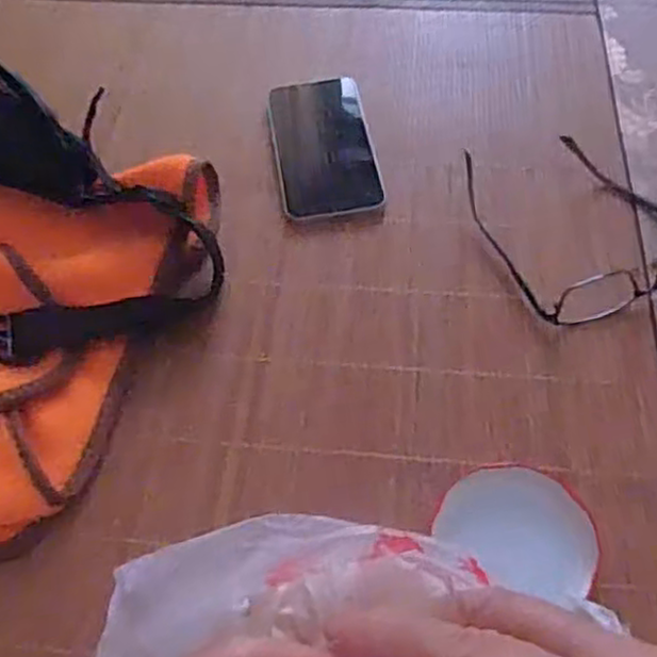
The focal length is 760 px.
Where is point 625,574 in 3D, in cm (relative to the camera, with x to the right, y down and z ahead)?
(14.8, 12.3, 37.3)

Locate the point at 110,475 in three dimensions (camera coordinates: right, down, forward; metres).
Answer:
(-0.121, 0.081, 0.420)

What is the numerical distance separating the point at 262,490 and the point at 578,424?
18.1 cm

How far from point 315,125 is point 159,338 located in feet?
0.72

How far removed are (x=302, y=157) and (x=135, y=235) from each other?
0.14m

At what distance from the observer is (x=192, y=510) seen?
16.06 inches

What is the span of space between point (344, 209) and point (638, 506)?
0.27m

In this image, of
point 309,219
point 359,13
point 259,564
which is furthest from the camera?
point 359,13

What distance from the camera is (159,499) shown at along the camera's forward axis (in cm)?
41.2

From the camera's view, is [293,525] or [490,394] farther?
[490,394]

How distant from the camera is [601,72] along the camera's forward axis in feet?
2.00

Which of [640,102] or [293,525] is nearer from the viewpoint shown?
[293,525]

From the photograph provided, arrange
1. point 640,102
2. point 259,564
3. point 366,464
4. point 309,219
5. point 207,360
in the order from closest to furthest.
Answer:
point 259,564 → point 366,464 → point 207,360 → point 309,219 → point 640,102

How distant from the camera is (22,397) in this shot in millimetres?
433

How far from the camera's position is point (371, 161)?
55.7 cm

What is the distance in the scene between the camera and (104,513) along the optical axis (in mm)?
406

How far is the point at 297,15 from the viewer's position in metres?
0.67

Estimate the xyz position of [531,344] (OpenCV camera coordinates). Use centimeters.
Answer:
(12.3, 1.0, 45.4)

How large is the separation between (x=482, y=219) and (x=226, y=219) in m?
0.18

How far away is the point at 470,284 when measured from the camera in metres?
0.48

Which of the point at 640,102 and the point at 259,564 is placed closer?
the point at 259,564

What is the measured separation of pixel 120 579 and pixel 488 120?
0.44 m

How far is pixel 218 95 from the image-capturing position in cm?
61.0
